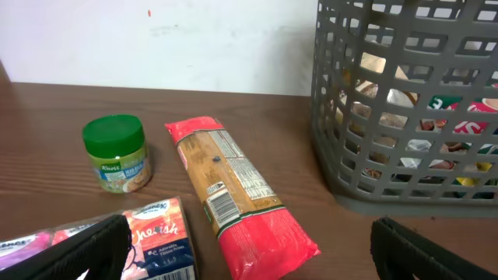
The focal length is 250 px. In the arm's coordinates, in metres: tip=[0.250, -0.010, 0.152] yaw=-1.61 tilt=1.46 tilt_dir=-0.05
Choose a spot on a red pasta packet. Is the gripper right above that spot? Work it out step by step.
Red pasta packet: at (267, 245)
Spot straight below the gripper: below the image
Error right in the image ≈ 0.025 m
Error up in the image ≈ 0.085 m
Image right, in the arm's axes = (cos(yaw), sin(yaw)) = (cos(-1.61), sin(-1.61)) = (-0.039, -0.999)
Image up, in the arm's axes = (-sin(yaw), cos(yaw)) = (0.999, -0.039)
Move = error right · image right + error up · image up = 0.025 · (-0.039, -0.999) + 0.085 · (0.999, -0.039) = (0.084, -0.028) m
New position = tip + move = (0.250, -0.010) + (0.084, -0.028) = (0.334, -0.038) m
Length of the move = √(0.084² + (-0.028)²) = 0.089 m
Lined up (within 0.02 m)? 0.089 ≥ 0.02, so no
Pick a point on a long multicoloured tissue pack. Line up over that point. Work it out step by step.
Long multicoloured tissue pack: at (161, 257)
Spot straight below the gripper: below the image
Error right in the image ≈ -0.064 m
Error up in the image ≈ 0.057 m
Image right, in the arm's axes = (cos(yaw), sin(yaw)) = (cos(-1.61), sin(-1.61)) = (-0.039, -0.999)
Image up, in the arm's axes = (-sin(yaw), cos(yaw)) = (0.999, -0.039)
Move = error right · image right + error up · image up = -0.064 · (-0.039, -0.999) + 0.057 · (0.999, -0.039) = (0.059, 0.062) m
New position = tip + move = (0.250, -0.010) + (0.059, 0.062) = (0.309, 0.052) m
Length of the move = √(0.059² + 0.062²) = 0.086 m
Already lined up (within 0.02 m)? 0.086 ≥ 0.02, so no
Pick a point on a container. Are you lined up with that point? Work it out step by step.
Container: at (113, 133)
Spot straight below the gripper: below the image
Error right in the image ≈ -0.153 m
Error up in the image ≈ 0.186 m
Image right, in the arm's axes = (cos(yaw), sin(yaw)) = (cos(-1.61), sin(-1.61)) = (-0.039, -0.999)
Image up, in the arm's axes = (-sin(yaw), cos(yaw)) = (0.999, -0.039)
Move = error right · image right + error up · image up = -0.153 · (-0.039, -0.999) + 0.186 · (0.999, -0.039) = (0.192, 0.146) m
New position = tip + move = (0.250, -0.010) + (0.192, 0.146) = (0.442, 0.136) m
Length of the move = √(0.192² + 0.146²) = 0.241 m
Lined up (within 0.02 m)? 0.241 ≥ 0.02, so no
